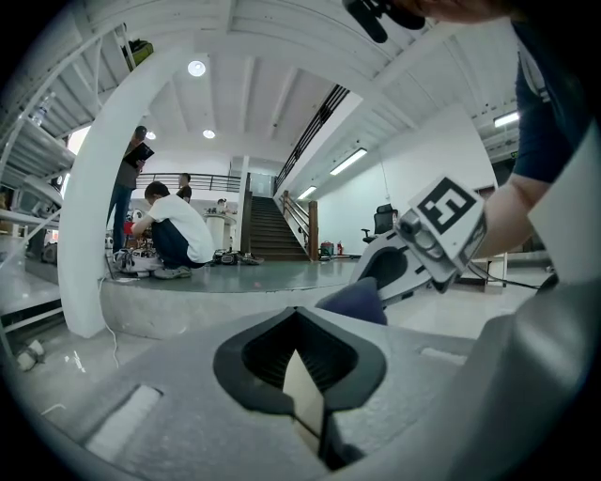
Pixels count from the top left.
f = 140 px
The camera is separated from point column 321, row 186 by 4.99 m.
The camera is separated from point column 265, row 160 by 6.50 m.
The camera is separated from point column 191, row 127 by 4.56 m.
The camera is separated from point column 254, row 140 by 6.02 m.
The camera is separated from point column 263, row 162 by 6.55 m.
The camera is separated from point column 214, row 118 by 4.48 m.
